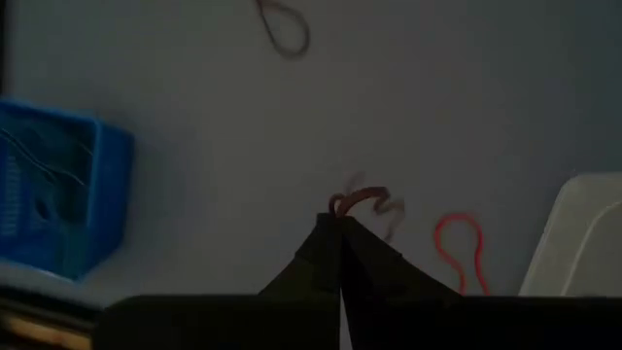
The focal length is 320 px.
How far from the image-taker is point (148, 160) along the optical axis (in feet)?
1.073

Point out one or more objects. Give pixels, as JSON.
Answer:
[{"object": "thin red rubber band", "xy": [351, 197]}]

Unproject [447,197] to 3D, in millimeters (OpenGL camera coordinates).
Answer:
(122, -18, -284)

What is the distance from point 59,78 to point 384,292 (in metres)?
0.419

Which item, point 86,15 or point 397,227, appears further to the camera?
point 86,15

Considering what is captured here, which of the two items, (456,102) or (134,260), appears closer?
(456,102)

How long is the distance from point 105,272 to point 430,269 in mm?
341

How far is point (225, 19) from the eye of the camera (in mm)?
303

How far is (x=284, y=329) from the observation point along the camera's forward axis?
0.036 m

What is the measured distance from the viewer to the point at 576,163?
0.266 meters

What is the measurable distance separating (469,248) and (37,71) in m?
0.482

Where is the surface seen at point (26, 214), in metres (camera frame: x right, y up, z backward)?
(-0.289, -0.037, -0.315)

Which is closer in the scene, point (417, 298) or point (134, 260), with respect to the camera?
point (417, 298)

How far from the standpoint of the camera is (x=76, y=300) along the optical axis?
0.351 metres

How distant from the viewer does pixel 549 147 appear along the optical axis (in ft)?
0.879

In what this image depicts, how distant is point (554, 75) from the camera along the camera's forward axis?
10.35 inches

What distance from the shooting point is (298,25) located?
0.961 feet

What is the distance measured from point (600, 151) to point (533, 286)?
0.421ft
